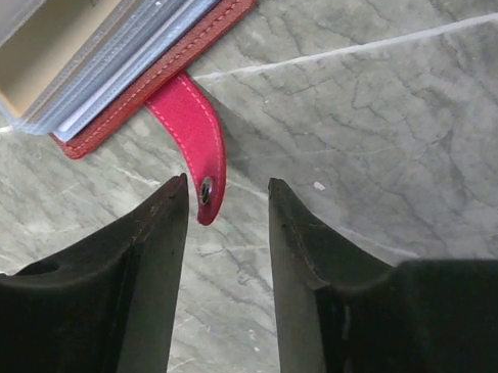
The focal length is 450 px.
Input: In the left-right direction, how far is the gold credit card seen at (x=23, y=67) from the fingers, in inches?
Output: left: 2.8
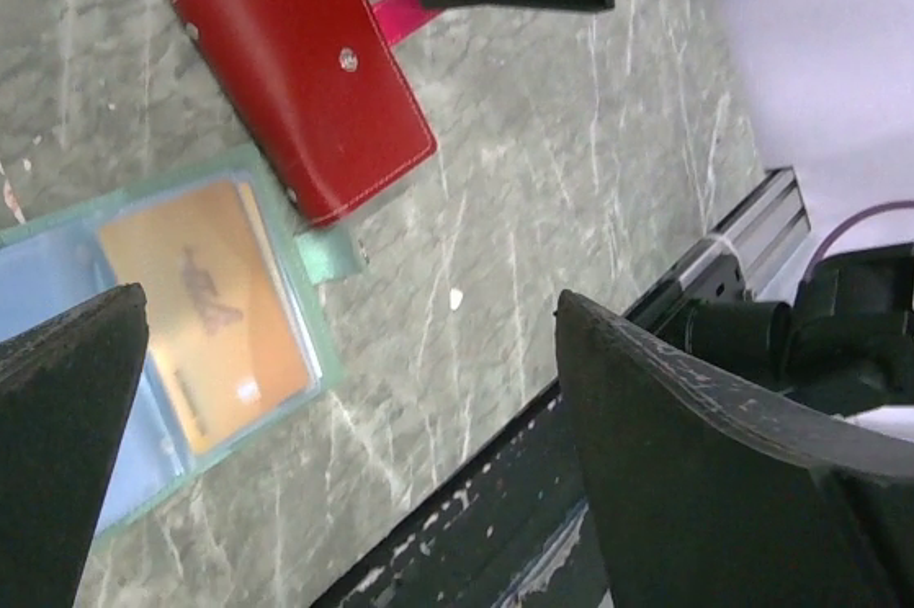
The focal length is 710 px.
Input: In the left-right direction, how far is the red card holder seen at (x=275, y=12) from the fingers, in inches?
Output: left: 1.3
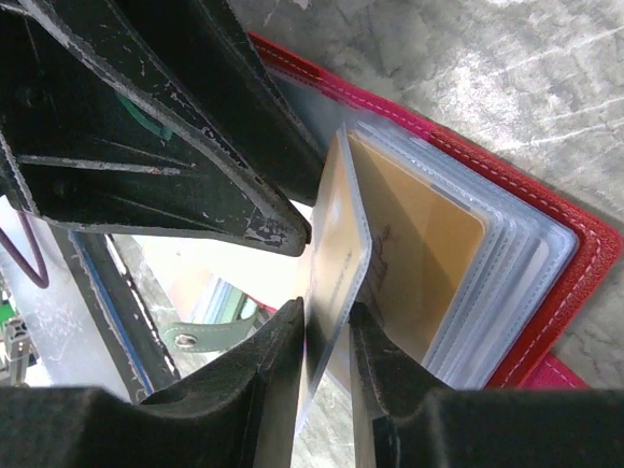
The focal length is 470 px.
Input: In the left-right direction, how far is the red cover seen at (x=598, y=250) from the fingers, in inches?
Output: right: 2.6
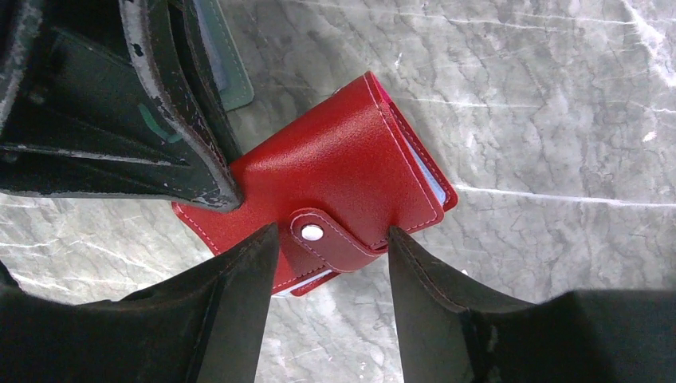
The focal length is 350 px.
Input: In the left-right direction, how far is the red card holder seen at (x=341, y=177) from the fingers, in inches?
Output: right: 0.2
